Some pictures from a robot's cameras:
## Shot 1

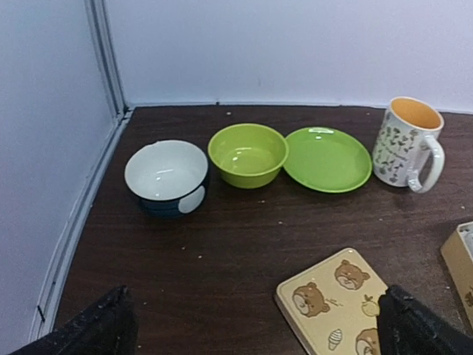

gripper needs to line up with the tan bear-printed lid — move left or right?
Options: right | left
right

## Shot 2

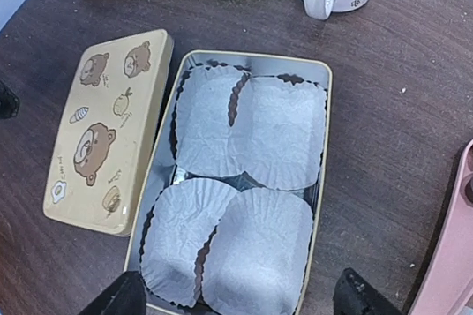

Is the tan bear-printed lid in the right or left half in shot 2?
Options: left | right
left

